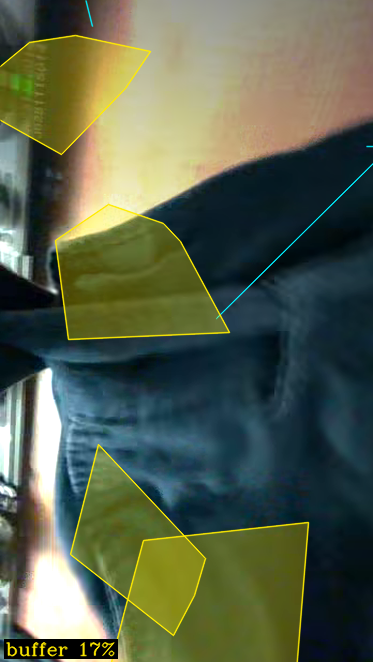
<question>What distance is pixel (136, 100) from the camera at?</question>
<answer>Depth: 19.2 cm.</answer>
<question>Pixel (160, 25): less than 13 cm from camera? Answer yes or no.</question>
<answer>No</answer>
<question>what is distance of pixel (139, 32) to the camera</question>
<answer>That's 17.9 cm.</answer>
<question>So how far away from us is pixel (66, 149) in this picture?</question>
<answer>20.3 cm, roughly.</answer>
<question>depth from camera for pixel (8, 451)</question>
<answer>The camera is 35.6 cm from pixel (8, 451).</answer>
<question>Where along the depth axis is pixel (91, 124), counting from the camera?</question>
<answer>20.6 cm from the camera.</answer>
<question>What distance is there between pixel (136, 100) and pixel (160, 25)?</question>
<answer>It's about 3.5 cm.</answer>
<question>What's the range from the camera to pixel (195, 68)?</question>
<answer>17.5 cm.</answer>
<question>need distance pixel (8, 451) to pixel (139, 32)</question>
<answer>The distance is about 36.8 cm.</answer>
